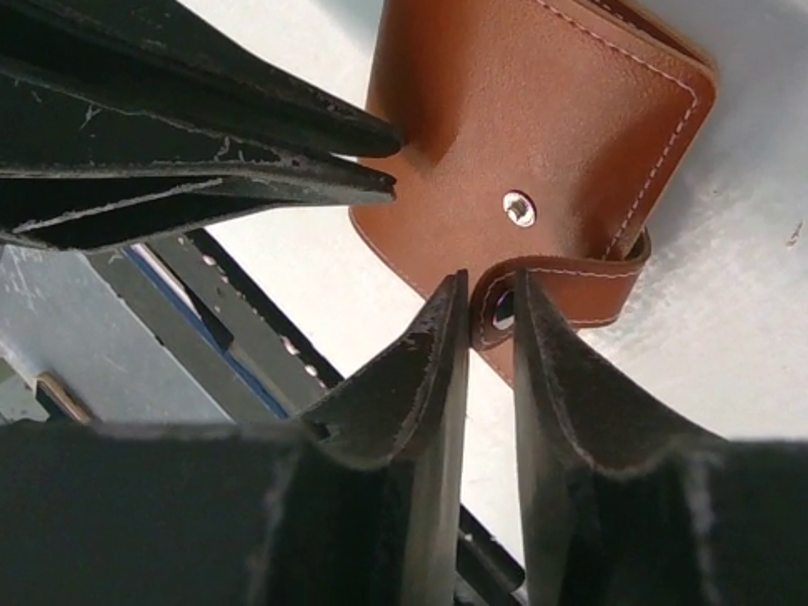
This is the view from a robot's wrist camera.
Question: left or right to line up w/ the card holder at (542, 90)?
Answer: right

Question: Approach-axis distance from fingertips to the card holder at (542, 90), please. A rough figure will do. Don't use digits.
Answer: twenty-nine millimetres

